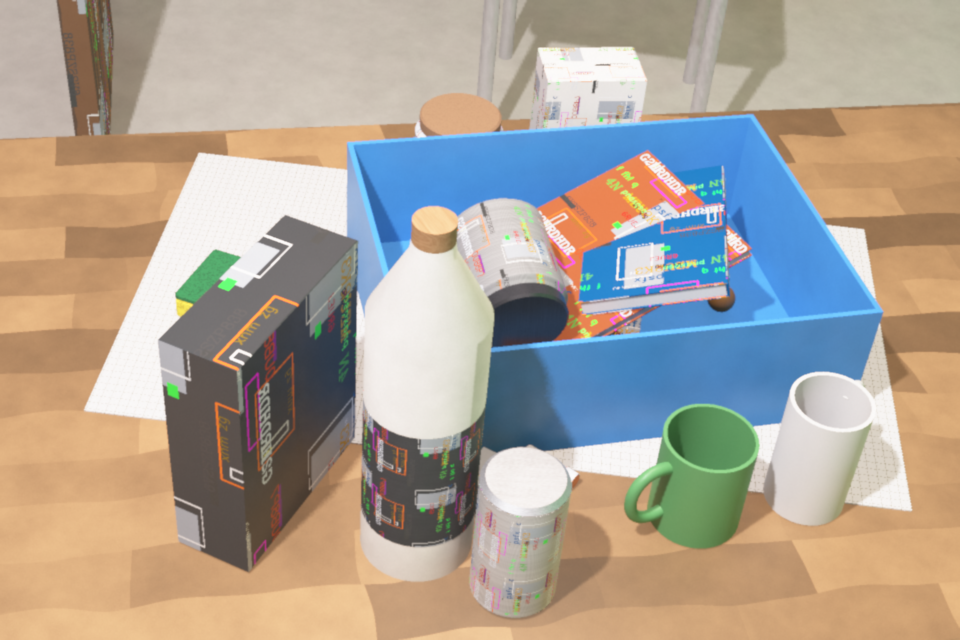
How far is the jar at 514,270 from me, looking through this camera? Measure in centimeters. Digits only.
117
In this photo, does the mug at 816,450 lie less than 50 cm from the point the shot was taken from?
No.
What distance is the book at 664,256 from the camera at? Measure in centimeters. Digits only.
126
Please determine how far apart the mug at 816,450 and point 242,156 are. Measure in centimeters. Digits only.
70
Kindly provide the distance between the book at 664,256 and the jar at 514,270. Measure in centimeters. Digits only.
16
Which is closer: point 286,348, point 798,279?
point 286,348
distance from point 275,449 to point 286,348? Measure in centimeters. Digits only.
9
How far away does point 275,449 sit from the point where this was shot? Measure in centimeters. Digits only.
106
